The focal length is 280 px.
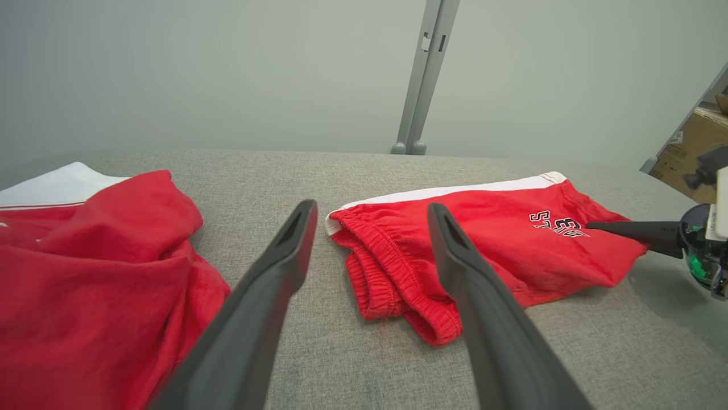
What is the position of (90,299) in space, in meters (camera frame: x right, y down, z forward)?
(-0.112, 0.043, 0.105)

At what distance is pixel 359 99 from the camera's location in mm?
603

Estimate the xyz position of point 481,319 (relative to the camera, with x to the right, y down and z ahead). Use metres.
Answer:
(0.029, 0.031, 0.066)

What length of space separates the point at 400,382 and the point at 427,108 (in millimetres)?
590

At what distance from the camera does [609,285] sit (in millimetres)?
200

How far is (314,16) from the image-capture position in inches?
18.75

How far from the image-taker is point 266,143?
59.4 centimetres

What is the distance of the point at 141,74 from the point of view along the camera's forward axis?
0.432 m

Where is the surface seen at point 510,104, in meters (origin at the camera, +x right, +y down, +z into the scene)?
(0.358, -0.223, 0.670)

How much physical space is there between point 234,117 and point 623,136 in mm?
1065

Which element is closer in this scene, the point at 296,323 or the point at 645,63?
the point at 296,323

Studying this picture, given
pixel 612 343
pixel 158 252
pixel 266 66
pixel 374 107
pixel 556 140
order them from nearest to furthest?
1. pixel 158 252
2. pixel 612 343
3. pixel 266 66
4. pixel 374 107
5. pixel 556 140

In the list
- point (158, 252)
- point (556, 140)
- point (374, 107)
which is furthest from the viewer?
point (556, 140)

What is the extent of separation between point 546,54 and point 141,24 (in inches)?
30.85

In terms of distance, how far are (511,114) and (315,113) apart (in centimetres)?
48.6

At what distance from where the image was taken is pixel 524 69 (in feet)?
2.037

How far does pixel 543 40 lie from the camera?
58.8 centimetres

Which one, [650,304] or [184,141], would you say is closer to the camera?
[650,304]

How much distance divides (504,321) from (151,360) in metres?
0.156

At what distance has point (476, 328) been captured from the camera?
0.066 m

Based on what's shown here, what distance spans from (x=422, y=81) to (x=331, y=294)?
54.5cm

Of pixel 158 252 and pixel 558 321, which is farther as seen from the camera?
pixel 558 321

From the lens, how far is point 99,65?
402 millimetres
